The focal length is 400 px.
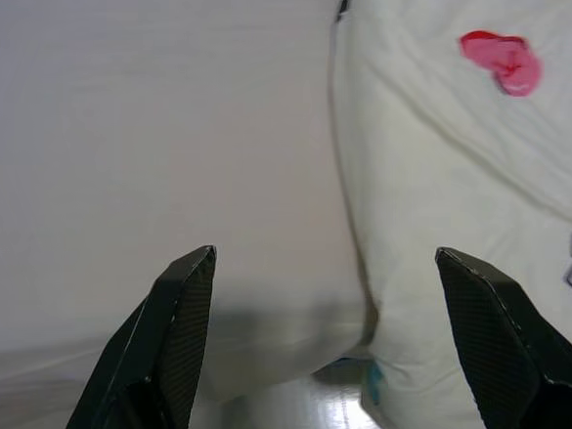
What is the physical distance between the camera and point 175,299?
82mm

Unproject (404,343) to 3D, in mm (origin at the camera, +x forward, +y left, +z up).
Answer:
(244, -73, -79)

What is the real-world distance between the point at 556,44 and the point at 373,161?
207 millimetres

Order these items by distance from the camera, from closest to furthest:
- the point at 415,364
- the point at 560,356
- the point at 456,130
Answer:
1. the point at 560,356
2. the point at 415,364
3. the point at 456,130

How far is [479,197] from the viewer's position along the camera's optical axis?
0.28 meters

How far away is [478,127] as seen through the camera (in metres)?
0.31

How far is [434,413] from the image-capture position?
0.24 meters

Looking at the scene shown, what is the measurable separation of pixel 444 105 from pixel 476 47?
0.230ft

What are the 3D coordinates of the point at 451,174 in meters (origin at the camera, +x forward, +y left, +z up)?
(0.292, -0.122, 0.030)

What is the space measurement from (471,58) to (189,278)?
331 millimetres

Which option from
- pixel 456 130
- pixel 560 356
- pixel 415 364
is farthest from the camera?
pixel 456 130

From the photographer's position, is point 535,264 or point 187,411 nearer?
point 187,411

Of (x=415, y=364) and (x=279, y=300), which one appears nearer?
(x=415, y=364)

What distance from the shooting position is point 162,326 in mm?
76

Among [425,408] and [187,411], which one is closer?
[187,411]

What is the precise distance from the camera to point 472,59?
327 millimetres

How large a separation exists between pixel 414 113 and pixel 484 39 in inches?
4.08

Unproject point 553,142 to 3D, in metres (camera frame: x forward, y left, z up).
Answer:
(0.308, -0.211, 0.057)

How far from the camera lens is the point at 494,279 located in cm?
8.7

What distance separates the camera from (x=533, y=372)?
0.224 ft

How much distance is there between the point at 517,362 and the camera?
2.85 inches

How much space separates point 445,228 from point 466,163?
0.195 ft

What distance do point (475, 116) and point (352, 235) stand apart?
136 millimetres
